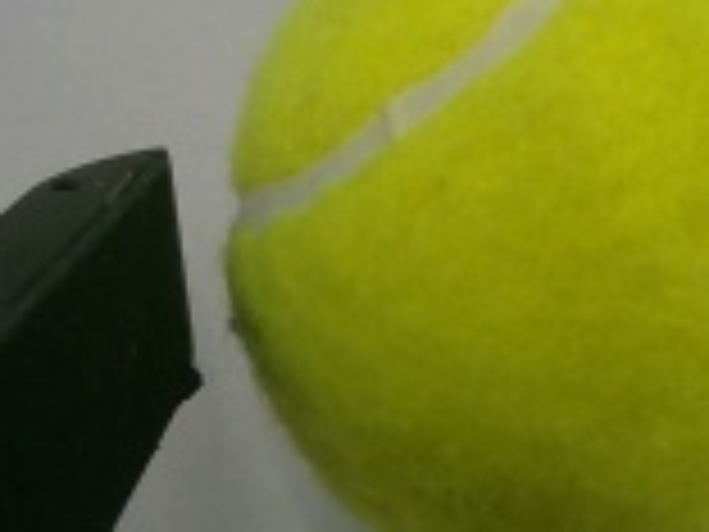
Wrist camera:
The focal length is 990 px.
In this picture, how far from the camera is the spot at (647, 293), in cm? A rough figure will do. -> 7
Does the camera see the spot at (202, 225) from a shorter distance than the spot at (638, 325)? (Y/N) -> N
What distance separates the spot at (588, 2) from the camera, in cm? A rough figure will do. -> 7
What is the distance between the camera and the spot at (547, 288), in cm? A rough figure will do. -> 7
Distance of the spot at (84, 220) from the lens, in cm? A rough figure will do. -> 9
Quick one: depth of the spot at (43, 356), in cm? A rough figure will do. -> 8
